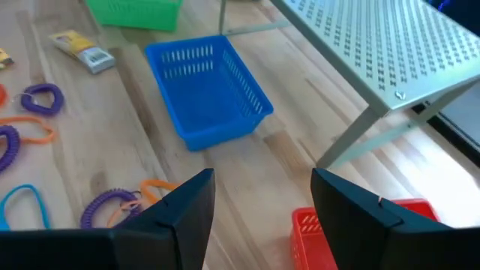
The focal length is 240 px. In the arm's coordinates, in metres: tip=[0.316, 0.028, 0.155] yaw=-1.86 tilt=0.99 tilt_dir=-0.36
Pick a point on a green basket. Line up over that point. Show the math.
Green basket: pixel (152, 14)
Where the gripper would land: (238, 249)
Error right in the image: about -0.154 m
Error up in the image: about 0.347 m
Image right, in the arm's axes = (cos(yaw), sin(yaw)) = (cos(-1.86), sin(-1.86)) = (-0.285, -0.958)
Image up, in the arm's axes = (-sin(yaw), cos(yaw)) = (0.958, -0.285)
Move = error right * image right + error up * image up = -0.154 * (-0.285, -0.958) + 0.347 * (0.958, -0.285) = (0.376, 0.049) m
New position = tip + move = (0.316, 0.028) + (0.376, 0.049) = (0.692, 0.077) m
Length of the move = sqrt(0.376^2 + 0.049^2) = 0.379 m
Already lined up (within 0.02 m)? 0.379 >= 0.02, so no
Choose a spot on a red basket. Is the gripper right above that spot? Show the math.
Red basket: pixel (313, 242)
Where the gripper would land: (238, 249)
Error right in the image: about 0.082 m
Error up in the image: about 0.010 m
Image right, in the arm's axes = (cos(yaw), sin(yaw)) = (cos(-1.86), sin(-1.86)) = (-0.285, -0.958)
Image up, in the arm's axes = (-sin(yaw), cos(yaw)) = (0.958, -0.285)
Move = error right * image right + error up * image up = 0.082 * (-0.285, -0.958) + 0.010 * (0.958, -0.285) = (-0.014, -0.081) m
New position = tip + move = (0.316, 0.028) + (-0.014, -0.081) = (0.302, -0.053) m
Length of the move = sqrt((-0.014)^2 + (-0.081)^2) = 0.082 m
Lined up (within 0.02 m)? 0.082 >= 0.02, so no
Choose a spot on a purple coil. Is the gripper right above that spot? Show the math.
Purple coil: pixel (9, 131)
Where the gripper would land: (238, 249)
Error right in the image: about -0.255 m
Error up in the image: about 0.106 m
Image right, in the arm's axes = (cos(yaw), sin(yaw)) = (cos(-1.86), sin(-1.86)) = (-0.285, -0.958)
Image up, in the arm's axes = (-sin(yaw), cos(yaw)) = (0.958, -0.285)
Move = error right * image right + error up * image up = -0.255 * (-0.285, -0.958) + 0.106 * (0.958, -0.285) = (0.174, 0.214) m
New position = tip + move = (0.316, 0.028) + (0.174, 0.214) = (0.490, 0.242) m
Length of the move = sqrt(0.174^2 + 0.214^2) = 0.276 m
Lined up (within 0.02 m)? 0.276 >= 0.02, so no
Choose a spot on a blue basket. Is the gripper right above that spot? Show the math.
Blue basket: pixel (219, 106)
Where the gripper would land: (238, 249)
Error right in the image: about -0.032 m
Error up in the image: about 0.187 m
Image right, in the arm's axes = (cos(yaw), sin(yaw)) = (cos(-1.86), sin(-1.86)) = (-0.285, -0.958)
Image up, in the arm's axes = (-sin(yaw), cos(yaw)) = (0.958, -0.285)
Move = error right * image right + error up * image up = -0.032 * (-0.285, -0.958) + 0.187 * (0.958, -0.285) = (0.188, -0.023) m
New position = tip + move = (0.316, 0.028) + (0.188, -0.023) = (0.504, 0.005) m
Length of the move = sqrt(0.188^2 + (-0.023)^2) = 0.189 m
Lined up (within 0.02 m)? 0.189 >= 0.02, so no
